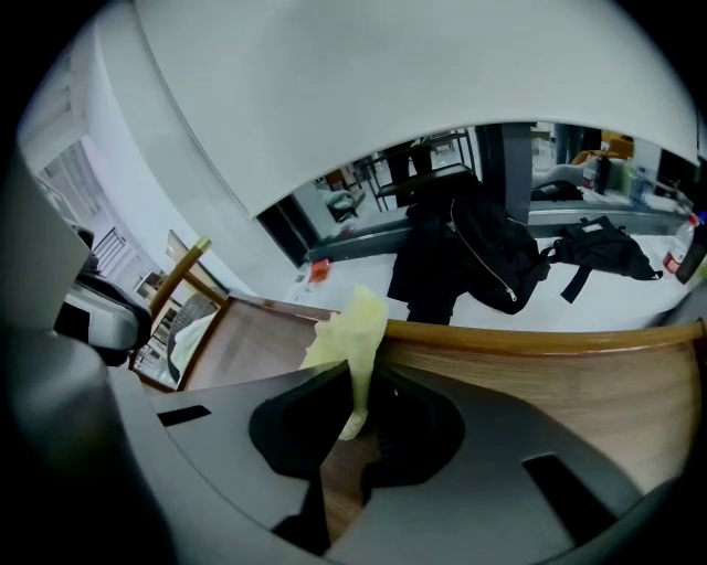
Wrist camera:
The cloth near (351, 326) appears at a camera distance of 4.6 in.
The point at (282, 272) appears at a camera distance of 30.2 in.
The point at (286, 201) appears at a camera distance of 30.1 in.
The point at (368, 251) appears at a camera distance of 26.9 in.
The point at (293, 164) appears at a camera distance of 15.5 in.
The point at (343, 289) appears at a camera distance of 24.4 in.
